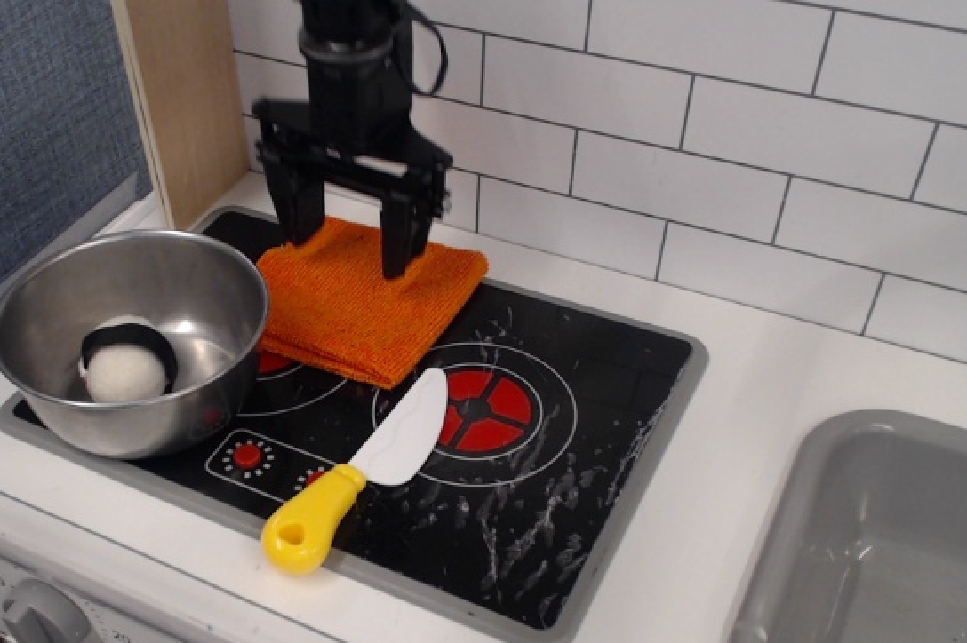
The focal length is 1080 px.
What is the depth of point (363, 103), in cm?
46.7
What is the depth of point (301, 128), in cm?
49.5
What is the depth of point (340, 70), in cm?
45.0
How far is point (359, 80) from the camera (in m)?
0.459
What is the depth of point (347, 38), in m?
0.448
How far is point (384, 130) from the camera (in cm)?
49.3
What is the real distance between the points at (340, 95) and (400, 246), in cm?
7.4
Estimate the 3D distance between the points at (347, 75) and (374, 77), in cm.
1.4
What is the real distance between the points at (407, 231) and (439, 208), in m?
0.018
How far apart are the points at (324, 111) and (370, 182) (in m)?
0.040
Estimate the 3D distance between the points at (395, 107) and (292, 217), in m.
0.075
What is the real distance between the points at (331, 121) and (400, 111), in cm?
4.0
